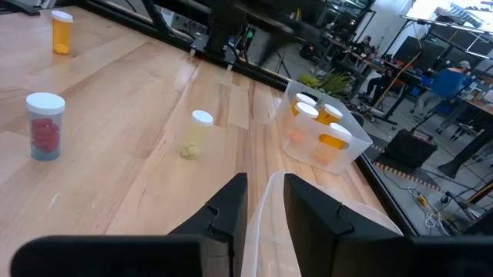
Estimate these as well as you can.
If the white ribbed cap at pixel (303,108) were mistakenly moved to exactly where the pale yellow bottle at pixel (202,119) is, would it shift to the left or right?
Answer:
Left.
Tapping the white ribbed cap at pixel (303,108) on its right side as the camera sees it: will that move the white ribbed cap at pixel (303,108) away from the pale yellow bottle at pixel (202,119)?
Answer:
No.
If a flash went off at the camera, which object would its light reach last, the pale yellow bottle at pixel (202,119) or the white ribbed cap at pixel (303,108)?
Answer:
The white ribbed cap.
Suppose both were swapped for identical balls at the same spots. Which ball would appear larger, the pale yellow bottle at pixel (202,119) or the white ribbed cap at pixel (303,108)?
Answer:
The pale yellow bottle.
